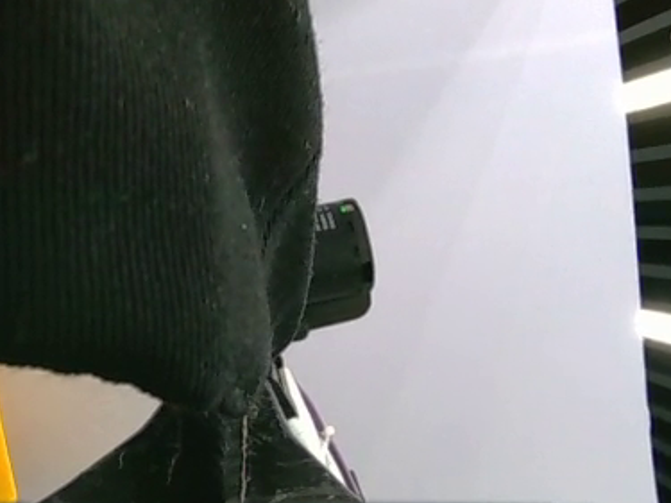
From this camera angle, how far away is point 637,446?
103.8cm

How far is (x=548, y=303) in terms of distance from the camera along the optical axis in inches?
39.38

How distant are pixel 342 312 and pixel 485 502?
0.679m

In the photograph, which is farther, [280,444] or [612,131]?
[612,131]

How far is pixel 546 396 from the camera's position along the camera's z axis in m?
1.007

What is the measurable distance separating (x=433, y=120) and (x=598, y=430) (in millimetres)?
494

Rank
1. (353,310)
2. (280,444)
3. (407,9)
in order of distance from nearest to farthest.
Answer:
1. (280,444)
2. (353,310)
3. (407,9)

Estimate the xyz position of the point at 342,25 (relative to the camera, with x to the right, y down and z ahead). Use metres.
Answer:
(0.006, -0.287, 0.931)

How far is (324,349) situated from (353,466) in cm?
16.9

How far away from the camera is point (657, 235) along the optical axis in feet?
9.542

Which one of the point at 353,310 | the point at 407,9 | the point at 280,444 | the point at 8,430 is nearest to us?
the point at 280,444

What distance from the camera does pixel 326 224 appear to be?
1.346 ft

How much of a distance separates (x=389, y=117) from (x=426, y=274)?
0.699 ft

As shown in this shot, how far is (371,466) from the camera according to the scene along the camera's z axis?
3.166 ft

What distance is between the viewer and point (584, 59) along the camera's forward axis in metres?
0.994

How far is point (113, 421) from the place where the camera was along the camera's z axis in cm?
89.6

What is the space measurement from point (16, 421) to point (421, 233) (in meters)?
0.591

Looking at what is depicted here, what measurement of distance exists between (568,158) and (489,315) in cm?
23.5

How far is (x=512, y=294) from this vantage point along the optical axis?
0.990 m

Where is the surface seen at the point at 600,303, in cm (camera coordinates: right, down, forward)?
(36.3, 7.4, 101.6)

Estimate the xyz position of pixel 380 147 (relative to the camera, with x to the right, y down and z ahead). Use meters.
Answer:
(0.056, -0.134, 0.945)

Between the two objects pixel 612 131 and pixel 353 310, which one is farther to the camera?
pixel 612 131

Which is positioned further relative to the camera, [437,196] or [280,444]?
[437,196]
